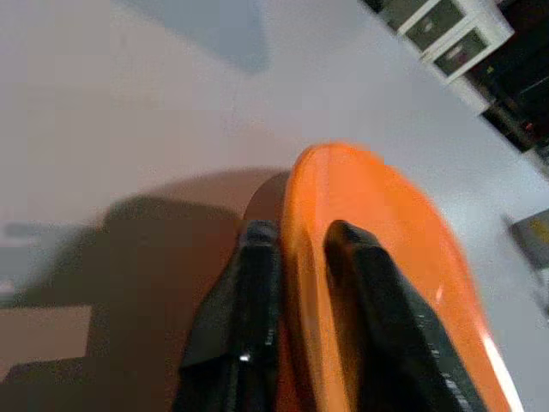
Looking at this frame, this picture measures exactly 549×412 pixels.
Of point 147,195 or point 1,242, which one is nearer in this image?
point 1,242

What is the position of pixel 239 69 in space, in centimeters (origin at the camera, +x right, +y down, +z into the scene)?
(-2.1, -7.5, 19.0)

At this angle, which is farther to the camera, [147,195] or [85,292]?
[147,195]

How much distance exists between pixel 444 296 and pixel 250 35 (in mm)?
203

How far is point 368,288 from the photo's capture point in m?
0.070

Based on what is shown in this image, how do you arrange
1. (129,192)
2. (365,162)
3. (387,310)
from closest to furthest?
1. (387,310)
2. (129,192)
3. (365,162)

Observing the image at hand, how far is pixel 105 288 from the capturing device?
0.309 ft

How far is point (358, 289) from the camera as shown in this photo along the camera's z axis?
0.072 m

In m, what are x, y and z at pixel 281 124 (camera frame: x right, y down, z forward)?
(0.002, -0.044, 0.190)

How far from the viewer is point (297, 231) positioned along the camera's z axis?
0.314 ft

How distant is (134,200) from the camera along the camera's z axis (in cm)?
11.2

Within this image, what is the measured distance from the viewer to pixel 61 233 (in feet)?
0.309

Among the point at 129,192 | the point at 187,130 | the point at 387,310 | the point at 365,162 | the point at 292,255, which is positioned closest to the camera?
the point at 387,310

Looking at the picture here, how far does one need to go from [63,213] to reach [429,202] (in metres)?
0.211

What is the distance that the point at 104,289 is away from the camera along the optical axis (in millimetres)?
94

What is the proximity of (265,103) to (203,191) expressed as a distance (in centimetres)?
8.0

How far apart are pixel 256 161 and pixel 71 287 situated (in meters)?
0.093

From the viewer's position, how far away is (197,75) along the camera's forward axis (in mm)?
164

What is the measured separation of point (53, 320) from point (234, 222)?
0.065 metres

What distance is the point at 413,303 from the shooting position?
0.068 meters

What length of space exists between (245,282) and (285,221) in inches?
1.32

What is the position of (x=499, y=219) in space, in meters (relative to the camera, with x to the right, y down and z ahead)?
(0.245, 0.014, 0.383)

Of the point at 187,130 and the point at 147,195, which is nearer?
the point at 147,195
